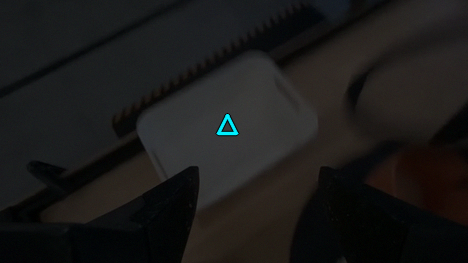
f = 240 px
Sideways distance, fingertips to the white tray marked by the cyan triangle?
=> left: 2.4cm
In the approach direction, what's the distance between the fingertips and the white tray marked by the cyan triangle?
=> about 26.4cm
